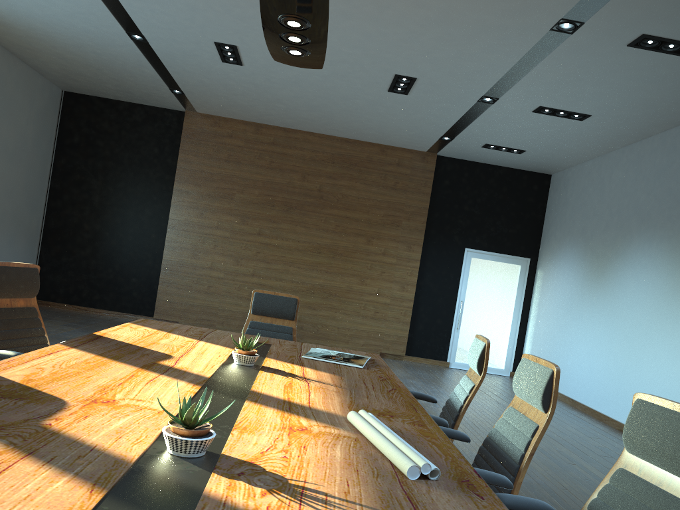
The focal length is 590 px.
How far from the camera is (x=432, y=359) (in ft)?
34.5

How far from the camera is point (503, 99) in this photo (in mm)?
7008

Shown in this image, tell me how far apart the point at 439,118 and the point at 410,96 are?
0.91 m

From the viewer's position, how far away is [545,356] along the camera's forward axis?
9.65m

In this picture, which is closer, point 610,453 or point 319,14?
point 319,14

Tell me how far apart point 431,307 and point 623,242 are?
11.7ft

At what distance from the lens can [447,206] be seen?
1049 cm

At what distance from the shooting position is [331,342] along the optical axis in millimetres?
10328

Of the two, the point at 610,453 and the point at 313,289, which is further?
the point at 313,289

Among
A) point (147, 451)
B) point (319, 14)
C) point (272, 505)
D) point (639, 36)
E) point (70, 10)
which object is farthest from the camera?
point (70, 10)

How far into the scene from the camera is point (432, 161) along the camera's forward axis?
34.0 ft

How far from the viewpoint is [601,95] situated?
21.0ft

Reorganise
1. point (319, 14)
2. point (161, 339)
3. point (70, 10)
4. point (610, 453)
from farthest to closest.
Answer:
1. point (70, 10)
2. point (610, 453)
3. point (161, 339)
4. point (319, 14)

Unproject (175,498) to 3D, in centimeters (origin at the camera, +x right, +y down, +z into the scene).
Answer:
(-37, 49, 133)

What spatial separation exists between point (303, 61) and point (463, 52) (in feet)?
9.72

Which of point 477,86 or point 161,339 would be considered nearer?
point 161,339

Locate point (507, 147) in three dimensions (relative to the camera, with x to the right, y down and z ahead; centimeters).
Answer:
(261, -210, 916)

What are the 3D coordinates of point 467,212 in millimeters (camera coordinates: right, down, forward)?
(2271, -1239, 10506)

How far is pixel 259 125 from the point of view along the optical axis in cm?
1017

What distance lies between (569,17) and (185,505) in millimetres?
4932

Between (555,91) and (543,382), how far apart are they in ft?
16.4

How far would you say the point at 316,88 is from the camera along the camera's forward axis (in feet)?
25.4

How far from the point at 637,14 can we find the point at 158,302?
8.15 meters
